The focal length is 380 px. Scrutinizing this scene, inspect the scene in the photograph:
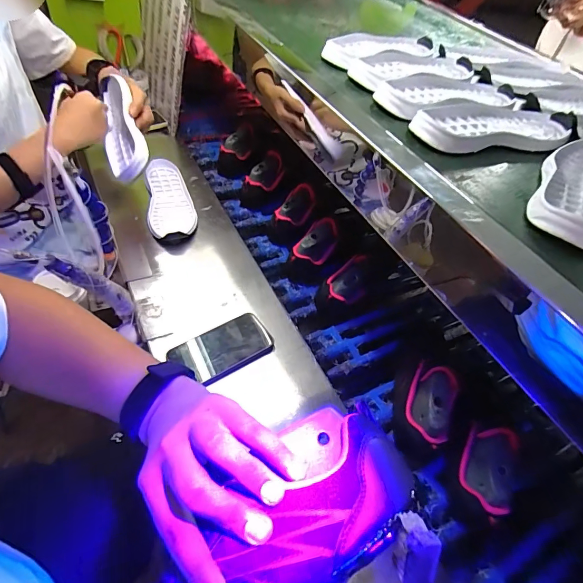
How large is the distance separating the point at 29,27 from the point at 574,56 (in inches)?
63.56

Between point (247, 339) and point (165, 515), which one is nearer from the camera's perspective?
point (165, 515)

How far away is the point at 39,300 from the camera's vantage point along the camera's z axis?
0.37 m

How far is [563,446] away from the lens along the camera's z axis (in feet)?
2.17

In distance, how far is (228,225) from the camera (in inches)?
33.49

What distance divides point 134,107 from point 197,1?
61.0 centimetres

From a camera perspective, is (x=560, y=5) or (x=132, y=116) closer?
(x=132, y=116)

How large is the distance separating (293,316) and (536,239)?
0.46 metres

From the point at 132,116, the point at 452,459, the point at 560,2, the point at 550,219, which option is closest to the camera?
the point at 550,219

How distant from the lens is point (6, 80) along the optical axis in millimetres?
717

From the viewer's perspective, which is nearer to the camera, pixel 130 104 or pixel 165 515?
pixel 165 515

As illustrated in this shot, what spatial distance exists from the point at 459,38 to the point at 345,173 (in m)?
0.42

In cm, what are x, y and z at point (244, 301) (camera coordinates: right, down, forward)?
(-8.8, 1.9, 71.6)

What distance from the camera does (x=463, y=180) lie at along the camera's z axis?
450mm

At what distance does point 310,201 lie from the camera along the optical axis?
864 mm

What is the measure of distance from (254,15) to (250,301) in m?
0.98

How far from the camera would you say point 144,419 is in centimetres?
31.5

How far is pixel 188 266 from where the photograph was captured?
29.32 inches

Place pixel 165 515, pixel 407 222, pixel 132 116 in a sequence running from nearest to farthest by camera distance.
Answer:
pixel 165 515, pixel 132 116, pixel 407 222

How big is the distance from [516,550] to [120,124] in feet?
3.44

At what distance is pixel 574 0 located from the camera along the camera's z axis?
3.789ft

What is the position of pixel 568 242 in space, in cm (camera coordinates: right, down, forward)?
(27.5, -4.9, 38.0)

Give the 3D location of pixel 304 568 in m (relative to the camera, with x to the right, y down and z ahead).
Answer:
(0.007, 0.148, 0.205)
